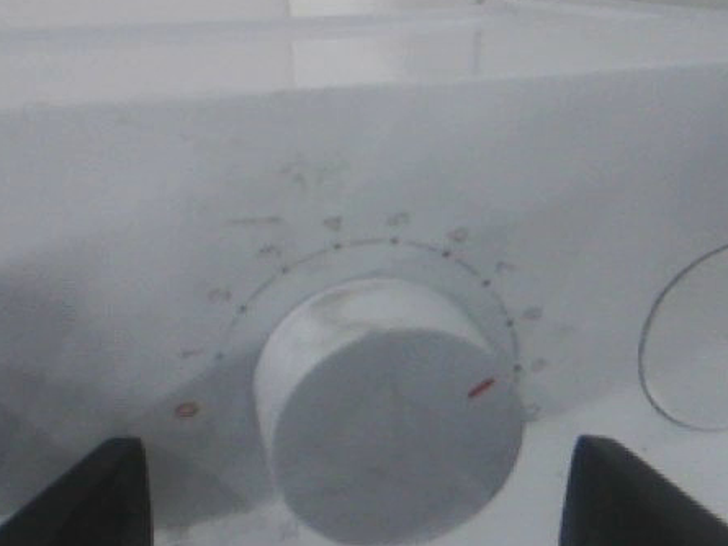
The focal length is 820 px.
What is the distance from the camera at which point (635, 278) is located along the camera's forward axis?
0.444ft

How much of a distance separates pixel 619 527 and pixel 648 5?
18.1cm

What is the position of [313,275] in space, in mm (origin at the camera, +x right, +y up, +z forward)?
(-8, 0, 123)

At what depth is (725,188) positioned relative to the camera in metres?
0.13

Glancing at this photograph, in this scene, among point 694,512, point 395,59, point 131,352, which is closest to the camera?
point 694,512

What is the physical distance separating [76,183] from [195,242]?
0.02 meters

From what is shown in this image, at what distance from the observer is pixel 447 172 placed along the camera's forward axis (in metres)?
0.12

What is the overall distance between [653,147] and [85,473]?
96mm

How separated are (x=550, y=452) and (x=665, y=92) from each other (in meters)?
0.06

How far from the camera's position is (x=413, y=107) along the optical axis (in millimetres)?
119

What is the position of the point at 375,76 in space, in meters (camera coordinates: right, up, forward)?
(0.002, 0.030, 0.125)

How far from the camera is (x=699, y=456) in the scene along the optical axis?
0.15 metres

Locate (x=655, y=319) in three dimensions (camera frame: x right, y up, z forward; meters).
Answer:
(0.049, -0.008, 0.139)

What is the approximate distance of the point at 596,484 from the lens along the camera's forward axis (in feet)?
0.35

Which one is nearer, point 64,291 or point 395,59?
point 64,291

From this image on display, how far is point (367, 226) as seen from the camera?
0.12 meters

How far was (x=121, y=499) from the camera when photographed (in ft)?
0.34

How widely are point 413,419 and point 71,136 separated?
0.06m

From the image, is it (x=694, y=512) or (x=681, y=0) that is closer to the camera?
(x=694, y=512)

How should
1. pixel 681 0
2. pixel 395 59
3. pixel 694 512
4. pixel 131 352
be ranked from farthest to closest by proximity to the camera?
pixel 681 0 → pixel 395 59 → pixel 131 352 → pixel 694 512

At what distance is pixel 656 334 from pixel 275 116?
2.92 inches

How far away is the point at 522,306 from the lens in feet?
0.43

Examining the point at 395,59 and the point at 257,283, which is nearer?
the point at 257,283
